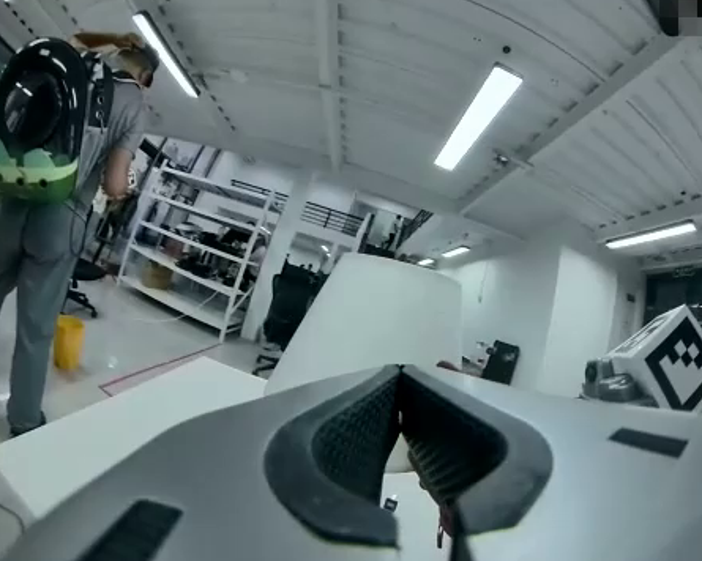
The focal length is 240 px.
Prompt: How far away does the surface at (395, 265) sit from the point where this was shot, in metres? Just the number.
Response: 0.21

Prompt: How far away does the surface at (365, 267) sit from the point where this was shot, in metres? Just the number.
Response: 0.22

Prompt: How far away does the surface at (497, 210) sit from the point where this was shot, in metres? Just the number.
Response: 3.00

